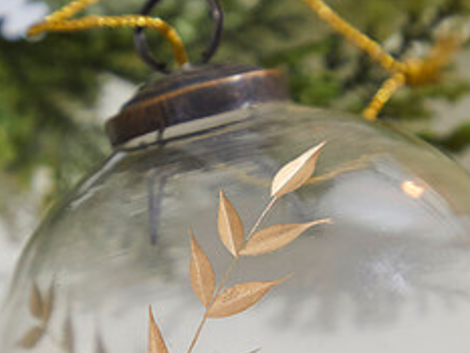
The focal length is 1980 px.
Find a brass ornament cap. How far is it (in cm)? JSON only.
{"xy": [192, 99], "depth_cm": 33.8}
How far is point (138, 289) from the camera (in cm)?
32.7
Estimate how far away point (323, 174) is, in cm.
32.9
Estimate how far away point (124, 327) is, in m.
0.33
